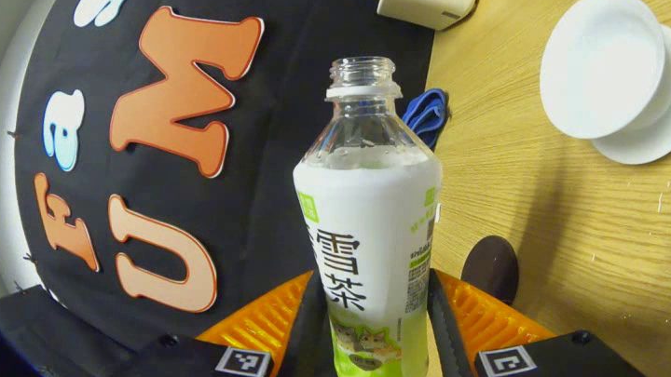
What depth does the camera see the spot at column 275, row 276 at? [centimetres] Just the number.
60.6
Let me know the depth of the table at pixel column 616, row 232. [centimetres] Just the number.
10.2
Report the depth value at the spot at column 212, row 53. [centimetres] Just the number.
50.9
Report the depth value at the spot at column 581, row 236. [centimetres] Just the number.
13.0
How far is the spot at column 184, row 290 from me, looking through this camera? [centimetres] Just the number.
59.0
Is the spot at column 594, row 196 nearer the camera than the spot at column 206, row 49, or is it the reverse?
spot at column 594, row 196
